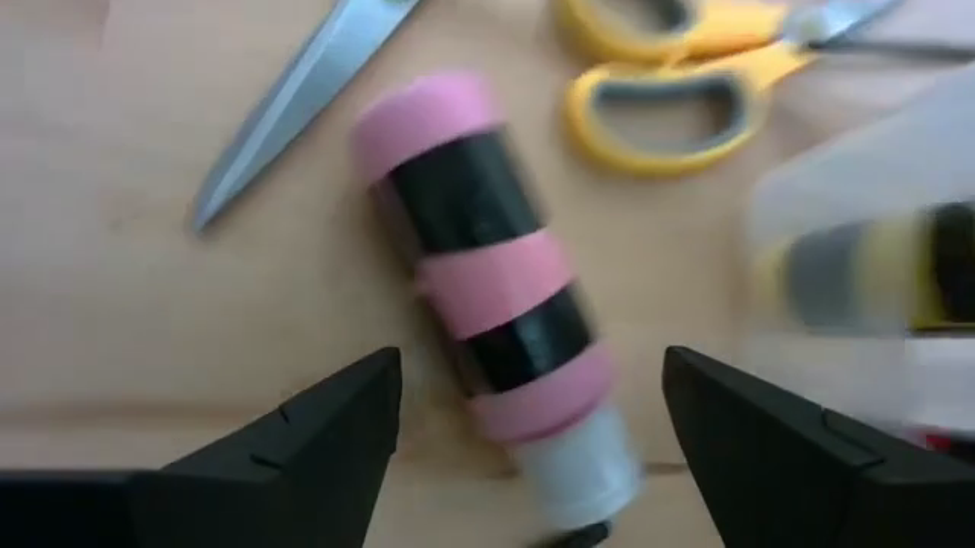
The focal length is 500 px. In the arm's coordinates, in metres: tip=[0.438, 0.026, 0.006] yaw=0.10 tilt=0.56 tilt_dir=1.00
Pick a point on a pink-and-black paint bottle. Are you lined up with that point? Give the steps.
Pink-and-black paint bottle: at (488, 289)
Spot straight below the gripper: (537, 365)
Gap right in the picture ≈ -0.013 m
Gap up in the picture ≈ 0.016 m
Picture right, in the arm's axes = (cos(yaw), sin(yaw)) = (cos(0.10), sin(0.10)) = (0.995, 0.100)
Picture up, in the arm's axes = (-sin(yaw), cos(yaw)) = (-0.100, 0.995)
Move = gap right × picture right + gap up × picture up = -0.013 × (0.995, 0.100) + 0.016 × (-0.100, 0.995) = (-0.015, 0.015) m
Target = tip + move = (0.438, 0.026) + (-0.015, 0.015) = (0.423, 0.041) m
Length of the move = √((-0.015)² + 0.015²) = 0.021 m
Lined up (within 0.02 m)? 0.021 ≥ 0.02, so no
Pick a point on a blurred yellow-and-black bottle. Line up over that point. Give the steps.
Blurred yellow-and-black bottle: at (884, 274)
Spot straight below the gripper: (537, 365)
Gap right in the picture ≈ 0.090 m
Gap up in the picture ≈ 0.021 m
Picture right, in the arm's axes = (cos(yaw), sin(yaw)) = (cos(0.10), sin(0.10)) = (0.995, 0.100)
Picture up, in the arm's axes = (-sin(yaw), cos(yaw)) = (-0.100, 0.995)
Move = gap right × picture right + gap up × picture up = 0.090 × (0.995, 0.100) + 0.021 × (-0.100, 0.995) = (0.087, 0.030) m
Target = tip + move = (0.438, 0.026) + (0.087, 0.030) = (0.525, 0.056) m
Length of the move = √(0.087² + 0.030²) = 0.092 m
Lined up to begin with (within 0.02 m)? 0.092 ≥ 0.02, so no
